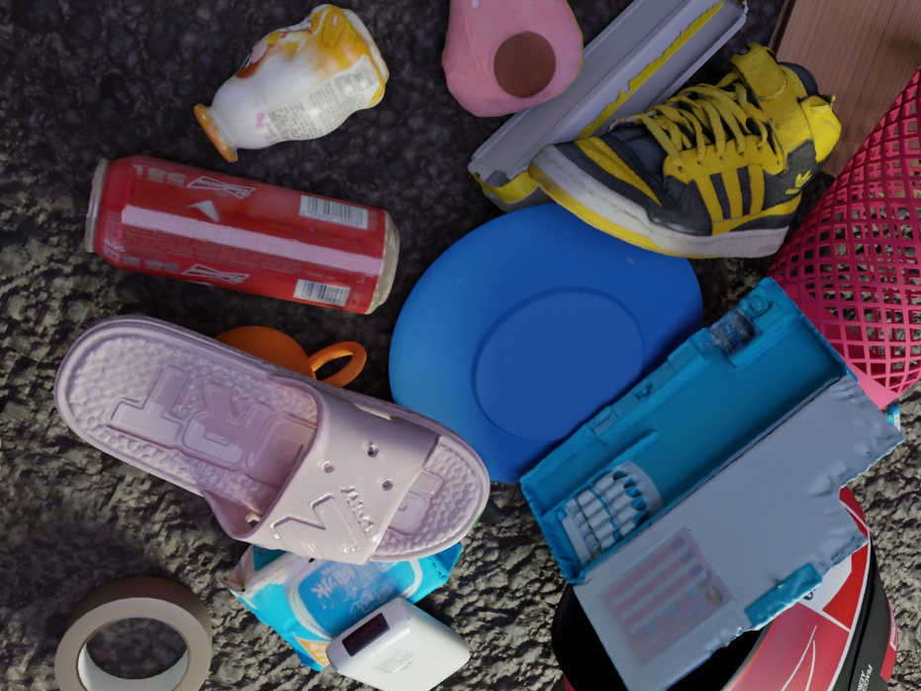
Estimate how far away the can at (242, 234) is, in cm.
54.1
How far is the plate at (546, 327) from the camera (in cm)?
61.7
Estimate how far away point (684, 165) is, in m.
0.516
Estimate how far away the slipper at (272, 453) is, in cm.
48.7
